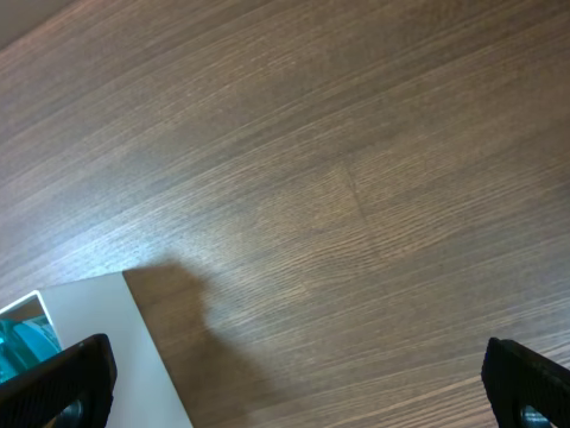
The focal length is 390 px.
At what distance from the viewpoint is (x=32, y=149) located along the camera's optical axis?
44.1 centimetres

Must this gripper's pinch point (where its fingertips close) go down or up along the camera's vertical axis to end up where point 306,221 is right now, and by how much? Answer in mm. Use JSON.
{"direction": "up", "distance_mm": 27}

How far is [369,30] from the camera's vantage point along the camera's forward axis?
34.8cm

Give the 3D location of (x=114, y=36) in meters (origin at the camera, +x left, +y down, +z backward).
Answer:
(0.179, -0.188, -0.416)

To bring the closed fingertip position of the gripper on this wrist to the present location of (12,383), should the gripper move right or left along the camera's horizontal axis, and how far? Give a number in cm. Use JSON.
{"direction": "left", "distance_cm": 5.3}

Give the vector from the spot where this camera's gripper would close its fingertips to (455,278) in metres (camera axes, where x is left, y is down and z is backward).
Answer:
(-0.144, 0.022, -0.233)

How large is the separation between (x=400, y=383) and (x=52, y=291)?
0.307m

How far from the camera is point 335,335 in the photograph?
354 mm

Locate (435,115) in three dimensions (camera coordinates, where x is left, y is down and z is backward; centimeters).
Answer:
(-13.4, -8.7, -33.3)

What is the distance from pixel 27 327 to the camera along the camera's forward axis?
314 millimetres

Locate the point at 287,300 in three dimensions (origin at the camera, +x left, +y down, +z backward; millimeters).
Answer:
(-4, 81, -366)

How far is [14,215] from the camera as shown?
0.447 meters

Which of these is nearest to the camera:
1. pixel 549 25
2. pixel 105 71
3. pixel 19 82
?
pixel 549 25

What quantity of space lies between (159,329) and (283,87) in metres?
0.272

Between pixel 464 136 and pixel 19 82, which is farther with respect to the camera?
pixel 19 82

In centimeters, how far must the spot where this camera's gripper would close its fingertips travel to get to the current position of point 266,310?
28.3

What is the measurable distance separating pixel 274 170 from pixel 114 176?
17.5 cm

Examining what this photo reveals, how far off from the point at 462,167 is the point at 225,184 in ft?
0.725

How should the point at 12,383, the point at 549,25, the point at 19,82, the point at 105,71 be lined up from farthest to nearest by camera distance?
the point at 19,82, the point at 105,71, the point at 549,25, the point at 12,383

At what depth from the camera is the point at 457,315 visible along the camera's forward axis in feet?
1.073

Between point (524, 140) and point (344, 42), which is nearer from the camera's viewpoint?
point (524, 140)

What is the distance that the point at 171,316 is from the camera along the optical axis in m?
0.397

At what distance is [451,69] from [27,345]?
413 mm

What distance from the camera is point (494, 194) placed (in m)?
0.320

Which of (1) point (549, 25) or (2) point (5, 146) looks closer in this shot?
(1) point (549, 25)

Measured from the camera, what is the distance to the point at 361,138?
0.349 m

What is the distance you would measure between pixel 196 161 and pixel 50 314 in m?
0.181
